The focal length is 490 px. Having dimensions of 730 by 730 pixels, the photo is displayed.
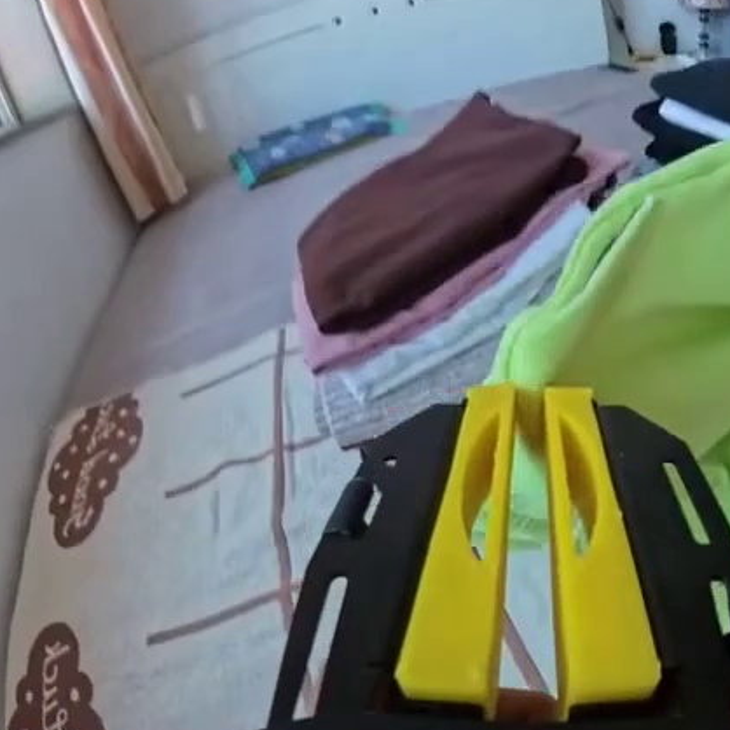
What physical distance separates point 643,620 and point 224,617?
59.9 cm

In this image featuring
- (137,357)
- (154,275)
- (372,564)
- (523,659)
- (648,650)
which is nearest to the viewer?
(648,650)

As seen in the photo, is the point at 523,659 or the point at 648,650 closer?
the point at 648,650

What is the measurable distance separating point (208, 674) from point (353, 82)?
2311mm

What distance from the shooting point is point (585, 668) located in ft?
0.179

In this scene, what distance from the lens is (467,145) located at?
1.662ft

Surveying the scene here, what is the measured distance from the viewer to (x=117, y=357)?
118.4cm

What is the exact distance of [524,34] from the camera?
201.4 centimetres

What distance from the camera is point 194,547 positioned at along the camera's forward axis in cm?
64.6

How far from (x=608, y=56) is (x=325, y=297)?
8.466ft

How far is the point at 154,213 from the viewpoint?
2.045 m

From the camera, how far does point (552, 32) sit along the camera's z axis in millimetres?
2009

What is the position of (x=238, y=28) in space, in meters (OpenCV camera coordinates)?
(-0.667, -1.510, 1.968)

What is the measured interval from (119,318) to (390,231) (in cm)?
116.5

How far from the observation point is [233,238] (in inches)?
59.03

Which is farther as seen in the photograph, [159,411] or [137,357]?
[137,357]

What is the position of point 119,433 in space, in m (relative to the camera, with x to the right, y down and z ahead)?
(-0.489, 0.125, 0.922)

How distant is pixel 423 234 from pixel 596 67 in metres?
2.401

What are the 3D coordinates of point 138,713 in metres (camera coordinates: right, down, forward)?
(-0.307, 0.406, 0.489)

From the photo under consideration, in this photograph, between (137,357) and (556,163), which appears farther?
(137,357)

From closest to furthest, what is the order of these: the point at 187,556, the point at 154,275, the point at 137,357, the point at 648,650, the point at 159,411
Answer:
1. the point at 648,650
2. the point at 187,556
3. the point at 159,411
4. the point at 137,357
5. the point at 154,275

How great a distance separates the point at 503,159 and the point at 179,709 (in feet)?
2.284

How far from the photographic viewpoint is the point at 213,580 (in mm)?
595
